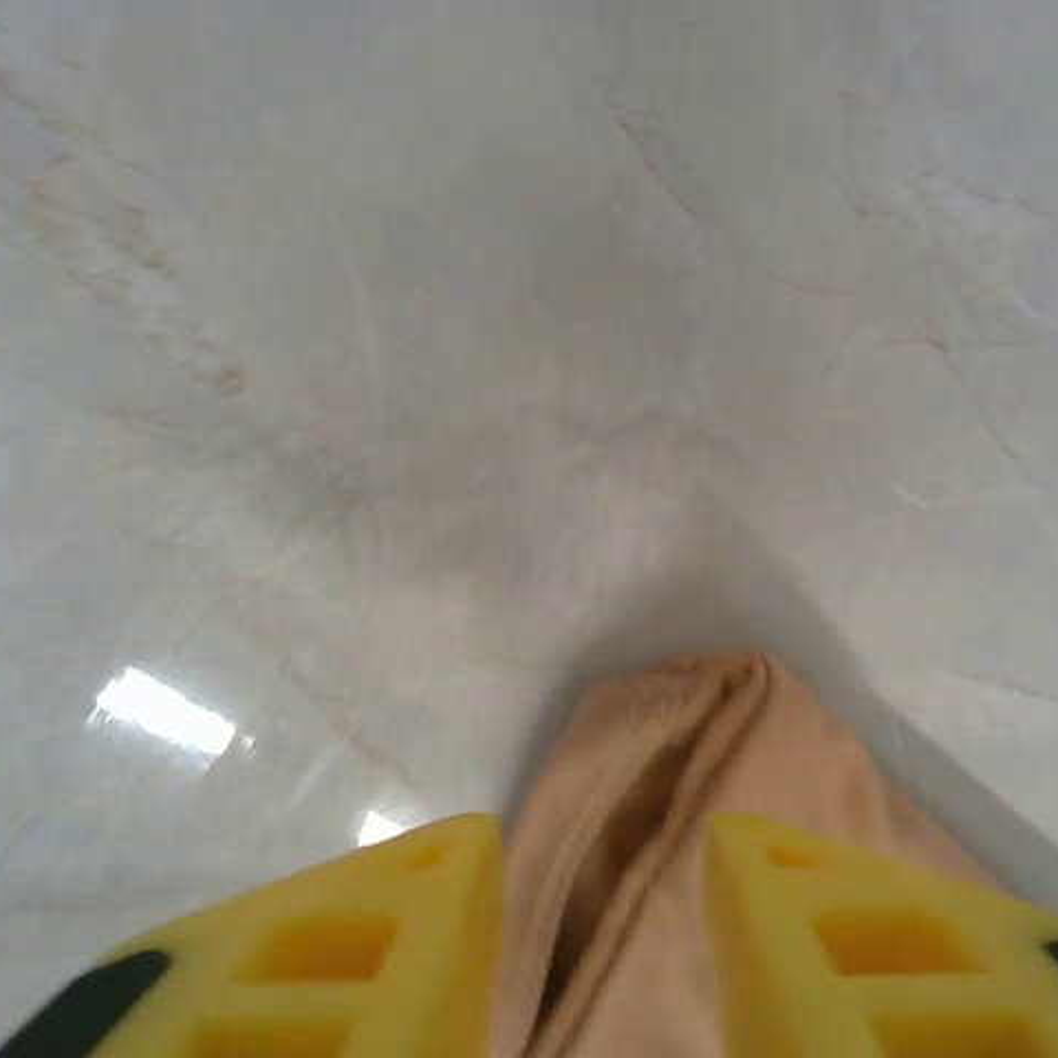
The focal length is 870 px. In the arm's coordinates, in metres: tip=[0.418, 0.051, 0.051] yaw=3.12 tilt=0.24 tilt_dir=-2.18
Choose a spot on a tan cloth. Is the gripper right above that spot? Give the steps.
Tan cloth: pixel (684, 739)
Spot straight below the gripper: (573, 729)
Gap right in the image ≈ 0.016 m
Gap up in the image ≈ -0.003 m
Image right, in the arm's axes = (cos(yaw), sin(yaw)) = (cos(3.12), sin(3.12)) = (-1.000, 0.022)
Image up, in the arm's axes = (-sin(yaw), cos(yaw)) = (-0.022, -1.000)
Move = gap right * image right + gap up * image up = 0.016 * (-1.000, 0.022) + (-0.003) * (-0.022, -1.000) = (-0.016, 0.003) m
New position = tip + move = (0.418, 0.051) + (-0.016, 0.003) = (0.402, 0.054) m
Length of the move = sqrt((-0.016)^2 + 0.003^2) = 0.016 m
Lined up (within 0.02 m)? 0.016 < 0.02, so yes
